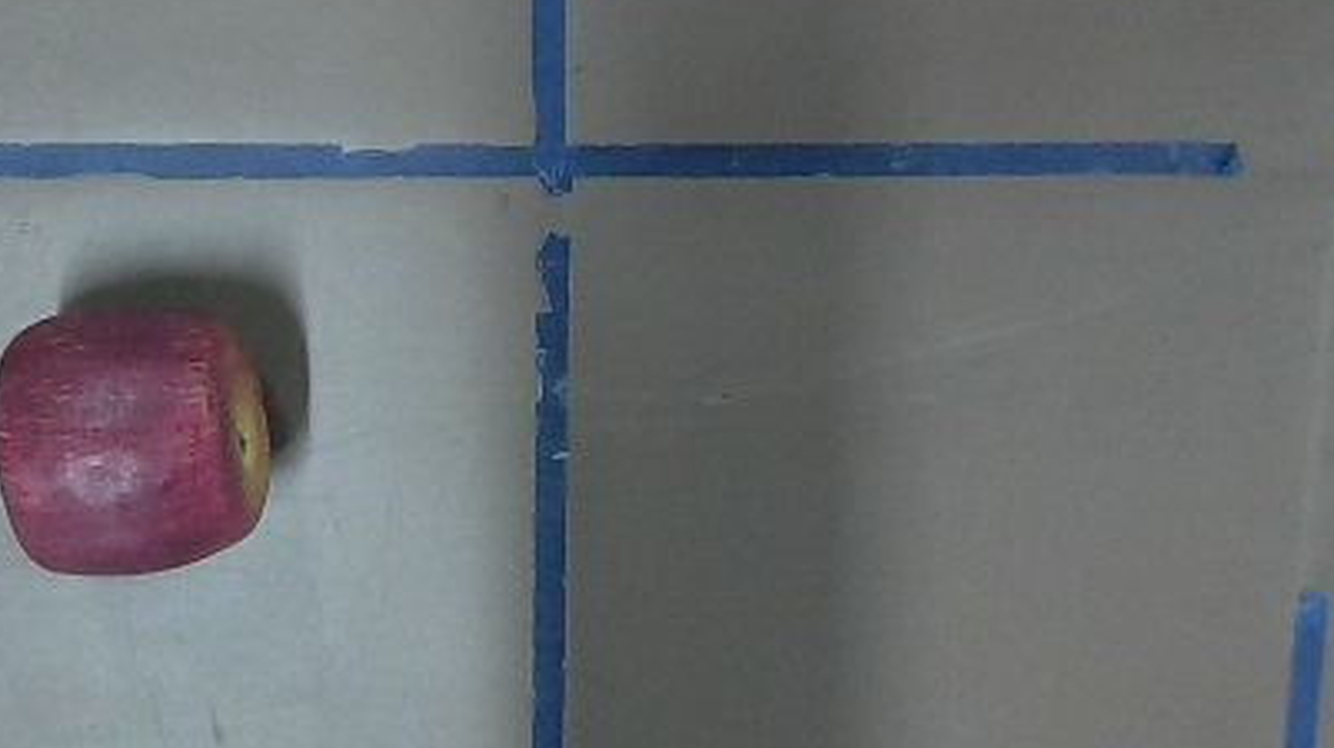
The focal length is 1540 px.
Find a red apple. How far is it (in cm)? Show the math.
Location: (128, 413)
Endpoints: (129, 310), (129, 573)
Apparent span = 573 - 310 = 263 px
Physical span ≈ 7.2 cm
Depth = focal length · physical span / apparent span = 1540 · 7.2 / 263 = 42.2 cm
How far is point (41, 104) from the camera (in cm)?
46.0
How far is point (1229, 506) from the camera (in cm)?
47.8
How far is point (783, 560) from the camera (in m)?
0.482
